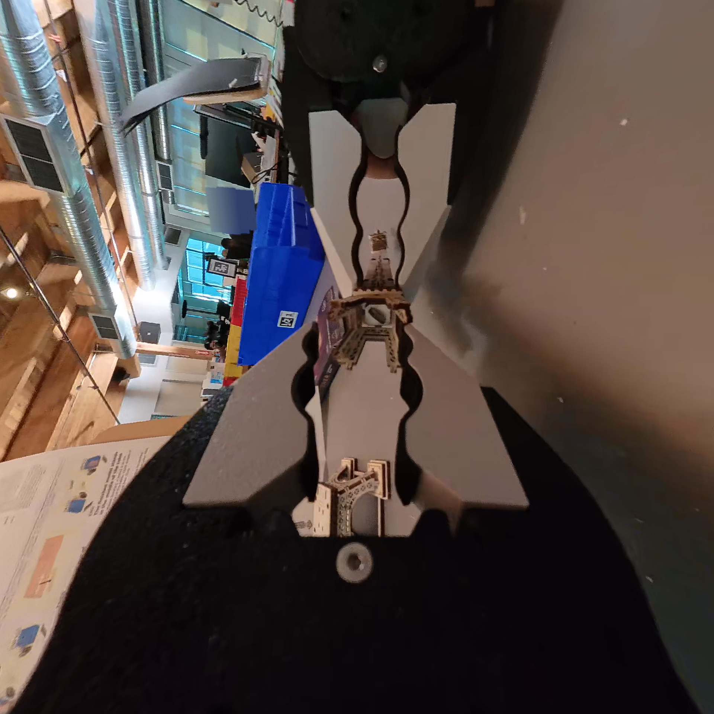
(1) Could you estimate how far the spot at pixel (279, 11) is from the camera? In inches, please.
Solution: 136.8 inches.
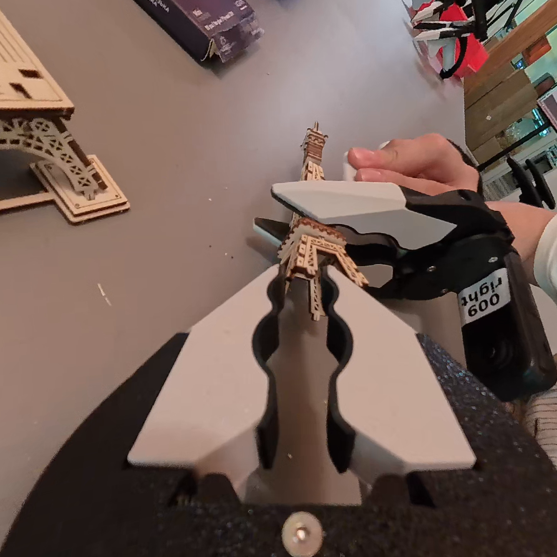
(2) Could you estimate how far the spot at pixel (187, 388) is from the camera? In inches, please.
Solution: 3.1 inches.
